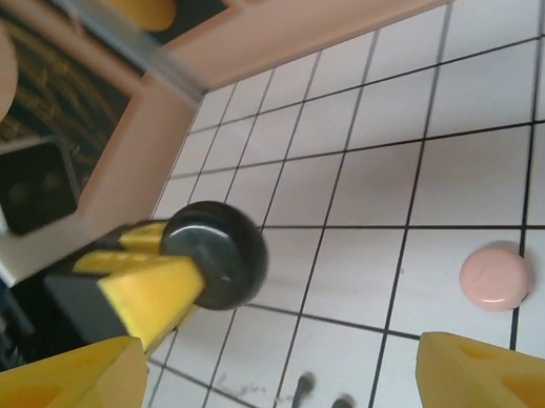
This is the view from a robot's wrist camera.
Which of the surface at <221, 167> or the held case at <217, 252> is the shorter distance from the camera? The held case at <217, 252>.
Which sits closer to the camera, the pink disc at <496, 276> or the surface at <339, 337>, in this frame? The pink disc at <496, 276>.
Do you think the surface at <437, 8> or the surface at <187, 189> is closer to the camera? The surface at <437, 8>.
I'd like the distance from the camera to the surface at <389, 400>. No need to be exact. 334 mm.
